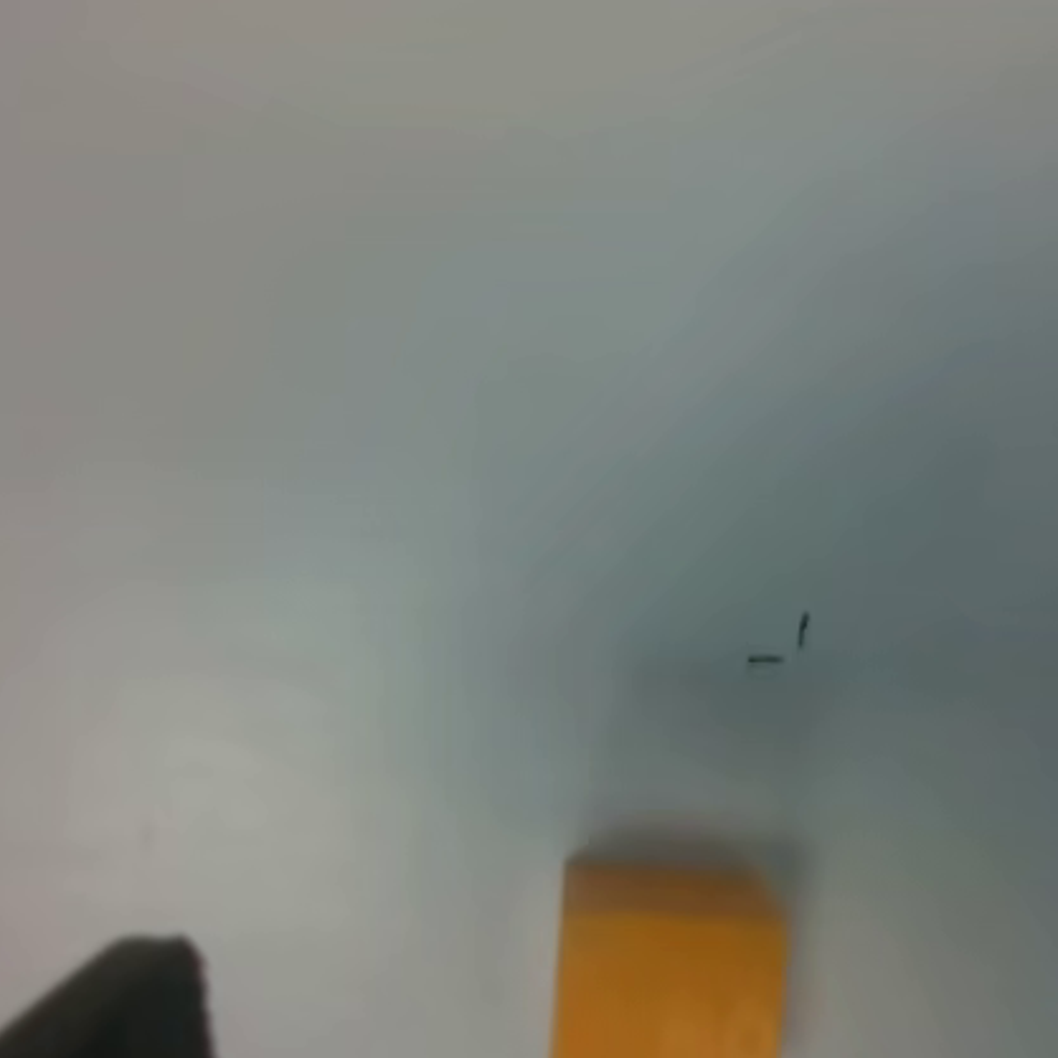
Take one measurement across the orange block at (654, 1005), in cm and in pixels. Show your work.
True size ≈ 4.0 cm
Endpoints: (557, 999), (782, 1014)
Size in the image = √((782 - 557)² + (1014 - 999)²) = 225 px
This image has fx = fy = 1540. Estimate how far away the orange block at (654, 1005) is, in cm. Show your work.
Depth = focal length × true size / size in the image = 1540 × 4.0 / 225 = 27.4 cm
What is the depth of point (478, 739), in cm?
31.4
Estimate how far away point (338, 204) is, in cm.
31.3
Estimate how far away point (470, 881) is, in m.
0.31
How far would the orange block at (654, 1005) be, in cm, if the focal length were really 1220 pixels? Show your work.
Depth = focal length × true size / size in the image = 1220 × 4.0 / 225 = 21.7 cm
